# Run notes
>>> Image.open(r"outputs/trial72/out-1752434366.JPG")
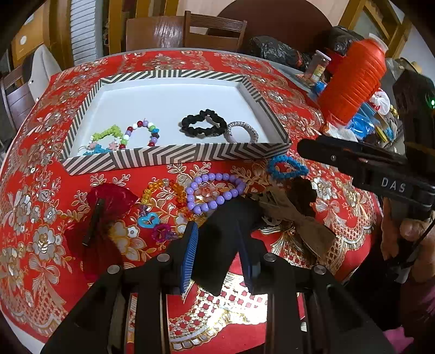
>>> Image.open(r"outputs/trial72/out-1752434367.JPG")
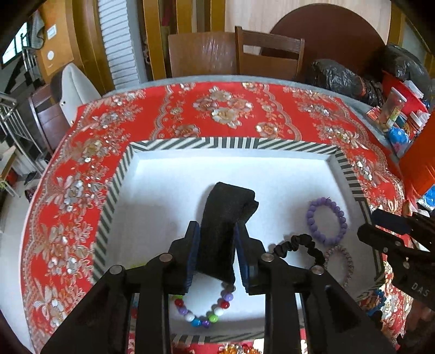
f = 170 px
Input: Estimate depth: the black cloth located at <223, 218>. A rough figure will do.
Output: About 6 inches
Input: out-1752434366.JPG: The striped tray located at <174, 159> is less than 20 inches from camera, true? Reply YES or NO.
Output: YES
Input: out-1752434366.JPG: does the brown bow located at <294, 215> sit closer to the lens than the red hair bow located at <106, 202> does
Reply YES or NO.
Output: NO
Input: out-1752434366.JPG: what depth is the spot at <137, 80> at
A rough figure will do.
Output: About 11 inches
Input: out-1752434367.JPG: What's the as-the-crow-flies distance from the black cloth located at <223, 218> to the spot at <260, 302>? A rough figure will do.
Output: About 4 inches
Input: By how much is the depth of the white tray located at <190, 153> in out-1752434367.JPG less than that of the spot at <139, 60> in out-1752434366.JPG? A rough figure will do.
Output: 6 inches
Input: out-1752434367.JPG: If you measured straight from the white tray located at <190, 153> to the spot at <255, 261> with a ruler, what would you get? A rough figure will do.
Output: About 7 inches
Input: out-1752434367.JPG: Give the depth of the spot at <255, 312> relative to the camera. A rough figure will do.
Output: About 5 inches
